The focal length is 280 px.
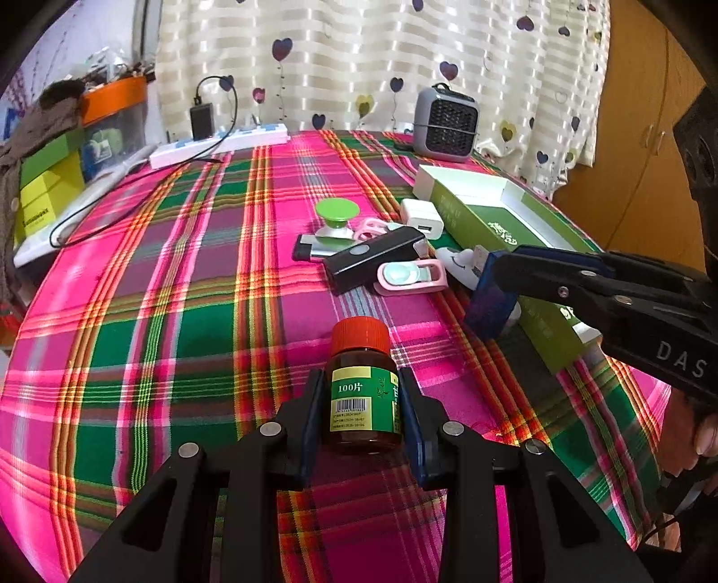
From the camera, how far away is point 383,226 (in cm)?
20.8

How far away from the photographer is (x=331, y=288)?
0.18 metres

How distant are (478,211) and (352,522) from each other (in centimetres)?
31.4

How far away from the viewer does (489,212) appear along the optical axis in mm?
293

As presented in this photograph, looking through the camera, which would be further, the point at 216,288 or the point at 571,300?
the point at 216,288

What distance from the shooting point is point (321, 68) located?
1.573ft

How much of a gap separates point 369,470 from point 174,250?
218 mm

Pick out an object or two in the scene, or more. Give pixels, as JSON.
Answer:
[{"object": "green shallow cardboard box", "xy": [488, 224]}]

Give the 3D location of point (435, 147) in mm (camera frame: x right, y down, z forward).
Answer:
(129, -264, 397)

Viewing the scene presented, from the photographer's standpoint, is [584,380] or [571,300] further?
[584,380]

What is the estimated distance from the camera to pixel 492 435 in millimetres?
121

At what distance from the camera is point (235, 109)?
20.07 inches

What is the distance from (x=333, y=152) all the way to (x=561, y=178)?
3.138 ft

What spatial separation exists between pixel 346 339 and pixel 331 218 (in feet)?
0.35

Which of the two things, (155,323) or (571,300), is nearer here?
(571,300)

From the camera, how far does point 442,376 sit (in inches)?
5.67

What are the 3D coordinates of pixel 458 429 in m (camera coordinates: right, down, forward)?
(0.031, 0.038, 0.075)

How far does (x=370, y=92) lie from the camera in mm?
561
